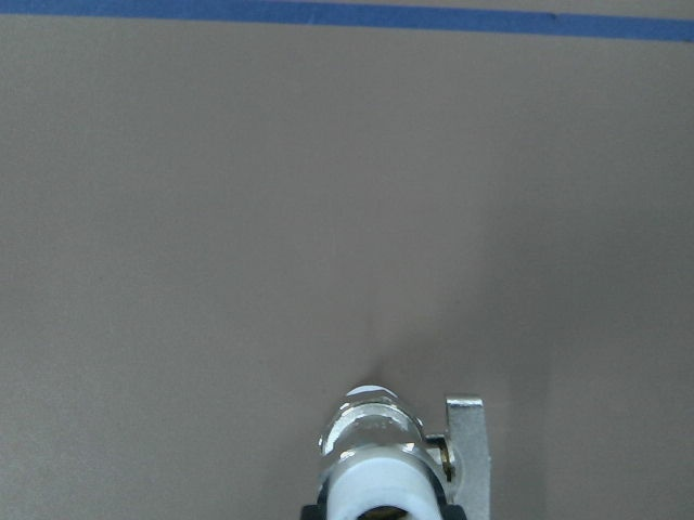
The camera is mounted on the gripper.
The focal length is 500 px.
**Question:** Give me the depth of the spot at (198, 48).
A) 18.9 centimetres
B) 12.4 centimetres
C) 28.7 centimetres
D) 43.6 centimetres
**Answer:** C)

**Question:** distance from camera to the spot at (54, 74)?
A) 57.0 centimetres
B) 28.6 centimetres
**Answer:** B)

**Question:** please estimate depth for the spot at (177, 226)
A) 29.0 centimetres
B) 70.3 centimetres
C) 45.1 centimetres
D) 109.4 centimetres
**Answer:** A)

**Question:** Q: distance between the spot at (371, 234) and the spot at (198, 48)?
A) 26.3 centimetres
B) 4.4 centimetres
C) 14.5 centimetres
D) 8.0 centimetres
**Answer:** C)

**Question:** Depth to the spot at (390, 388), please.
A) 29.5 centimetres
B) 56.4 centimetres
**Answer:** A)

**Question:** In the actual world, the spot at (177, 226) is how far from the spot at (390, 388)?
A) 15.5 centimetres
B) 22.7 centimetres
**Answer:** A)

